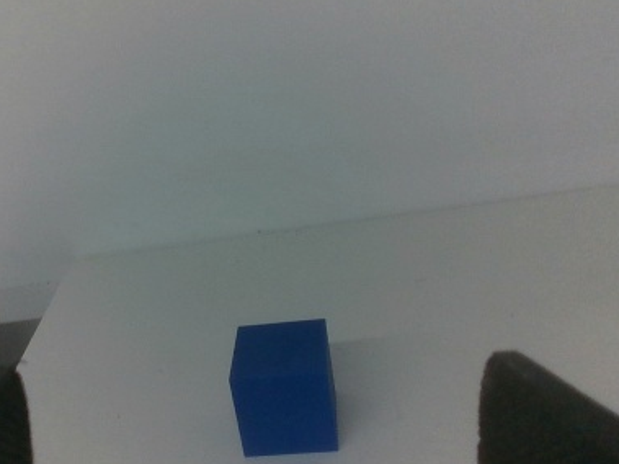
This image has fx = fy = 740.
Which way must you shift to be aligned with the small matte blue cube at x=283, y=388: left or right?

right

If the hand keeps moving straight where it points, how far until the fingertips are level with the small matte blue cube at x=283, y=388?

21.8 cm

